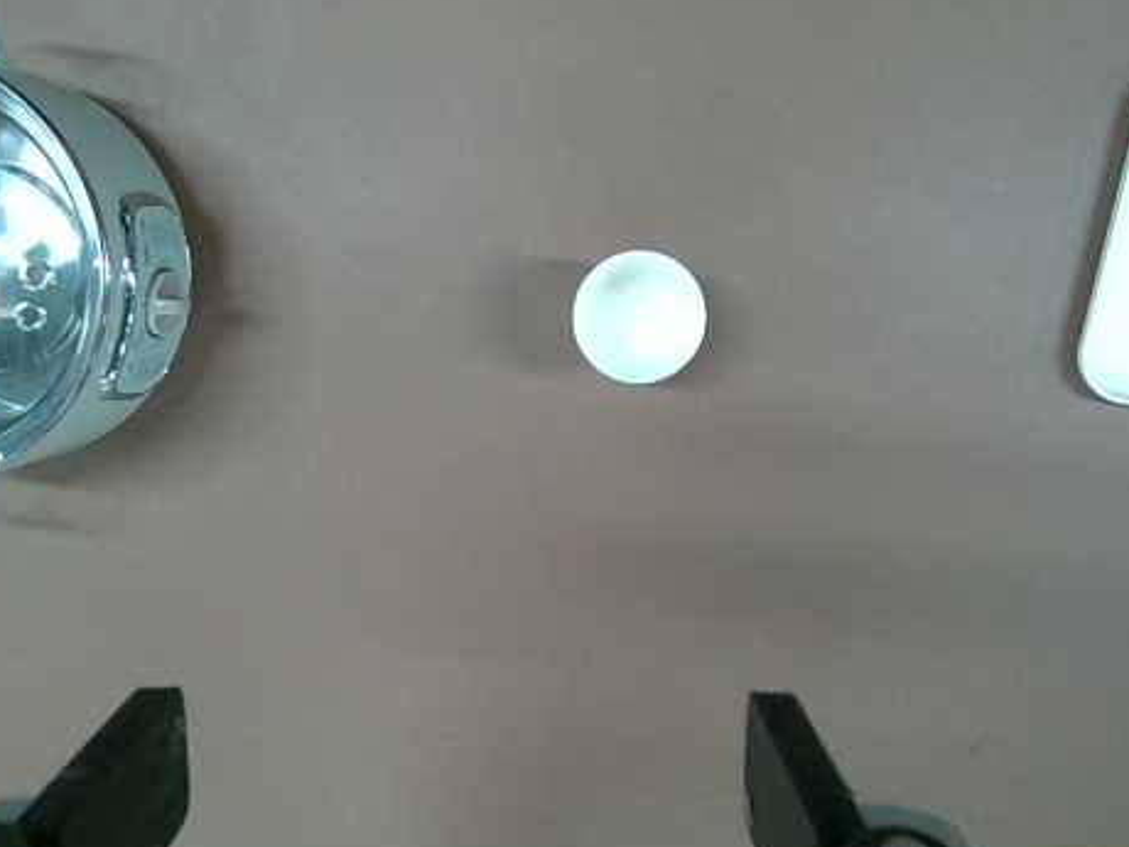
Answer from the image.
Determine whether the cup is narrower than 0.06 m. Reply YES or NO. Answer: NO
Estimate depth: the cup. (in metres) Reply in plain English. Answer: Depth: 0.568 m.
